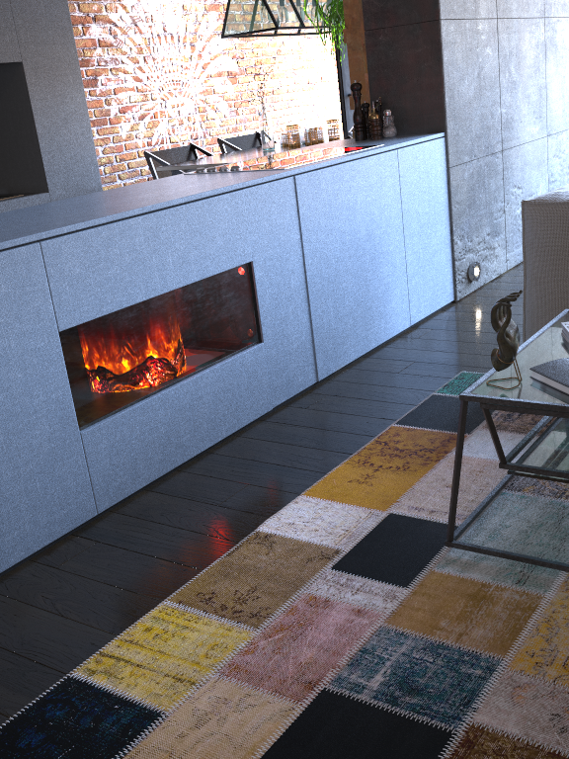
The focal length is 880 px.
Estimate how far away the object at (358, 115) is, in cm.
425.3
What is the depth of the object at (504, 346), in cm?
204.6
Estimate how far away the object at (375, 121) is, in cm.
422.4
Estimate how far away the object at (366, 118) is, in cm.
432.6
